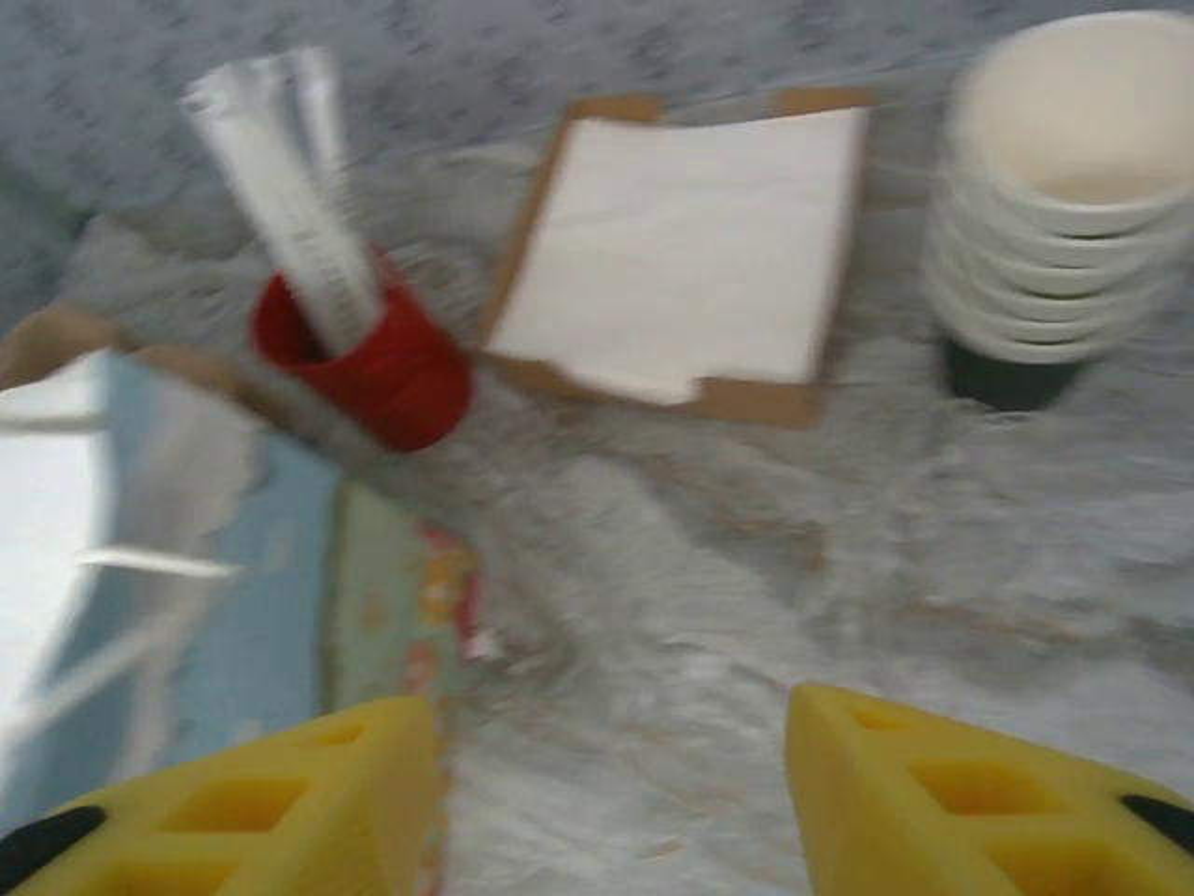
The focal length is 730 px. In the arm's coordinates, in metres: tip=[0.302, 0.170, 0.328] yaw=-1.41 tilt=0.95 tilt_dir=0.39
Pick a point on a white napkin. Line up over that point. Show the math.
White napkin: at (685, 252)
Going straight down, the gripper lands at: (801, 790)
Gap right in the image ≈ -0.025 m
Gap up in the image ≈ 0.305 m
Image right, in the arm's axes = (cos(yaw), sin(yaw)) = (cos(-1.41), sin(-1.41)) = (0.160, -0.987)
Image up, in the arm's axes = (-sin(yaw), cos(yaw)) = (0.987, 0.160)
Move = gap right × image right + gap up × image up = -0.025 × (0.160, -0.987) + 0.305 × (0.987, 0.160) = (0.297, 0.073) m
New position = tip + move = (0.302, 0.170) + (0.297, 0.073) = (0.599, 0.243) m
Length of the move = √(0.297² + 0.073²) = 0.306 m
Lined up to begin with (within 0.02 m)? 0.306 ≥ 0.02, so no
